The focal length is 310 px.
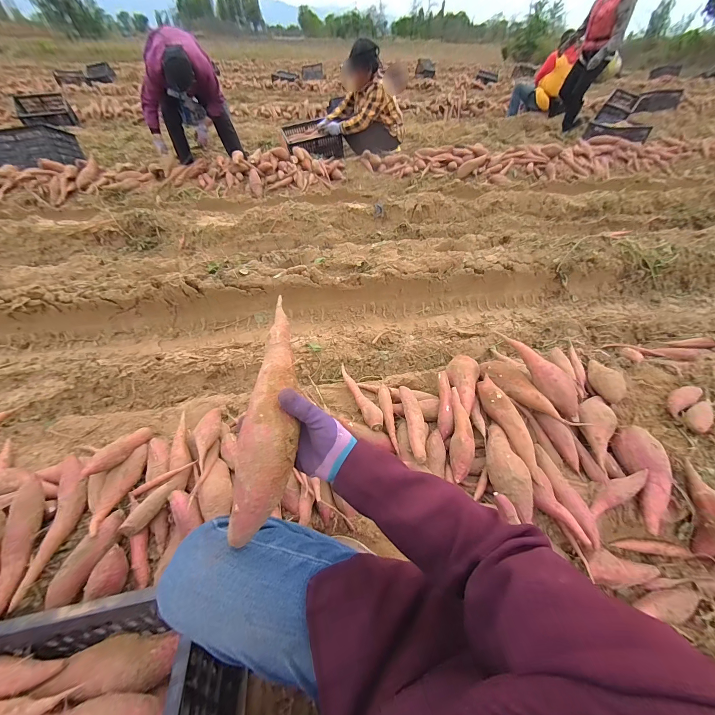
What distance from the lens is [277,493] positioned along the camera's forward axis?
328mm

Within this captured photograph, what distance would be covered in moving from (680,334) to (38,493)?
85.23 inches

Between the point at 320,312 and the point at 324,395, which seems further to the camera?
the point at 320,312

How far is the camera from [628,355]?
42.07 inches

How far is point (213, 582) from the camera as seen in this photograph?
1.073 ft

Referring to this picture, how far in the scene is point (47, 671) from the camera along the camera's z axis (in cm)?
41.4

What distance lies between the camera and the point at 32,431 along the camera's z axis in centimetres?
94.3

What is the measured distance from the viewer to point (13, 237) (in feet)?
5.35

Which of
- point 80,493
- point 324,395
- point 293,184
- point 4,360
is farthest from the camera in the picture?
point 293,184

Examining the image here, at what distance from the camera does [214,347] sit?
112.6cm

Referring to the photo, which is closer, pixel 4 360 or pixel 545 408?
pixel 545 408

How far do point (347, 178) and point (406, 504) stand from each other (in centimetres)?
273.7

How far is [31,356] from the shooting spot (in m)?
1.13

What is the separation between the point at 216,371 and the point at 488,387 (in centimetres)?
87.1

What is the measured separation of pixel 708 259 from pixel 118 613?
8.629 feet

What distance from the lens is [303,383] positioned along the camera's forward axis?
1.06 m

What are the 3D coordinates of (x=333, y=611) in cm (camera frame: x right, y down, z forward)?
(-2.7, 28.0, 33.8)

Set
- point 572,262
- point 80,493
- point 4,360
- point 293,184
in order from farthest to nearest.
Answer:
point 293,184, point 572,262, point 4,360, point 80,493

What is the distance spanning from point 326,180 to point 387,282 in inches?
63.36

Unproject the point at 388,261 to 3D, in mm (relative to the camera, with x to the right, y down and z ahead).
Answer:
(135, -419, 1333)

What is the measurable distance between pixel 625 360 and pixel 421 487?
3.524ft

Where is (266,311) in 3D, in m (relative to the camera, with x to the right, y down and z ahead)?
(-0.388, -0.194, 1.298)

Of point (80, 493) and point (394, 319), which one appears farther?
point (394, 319)
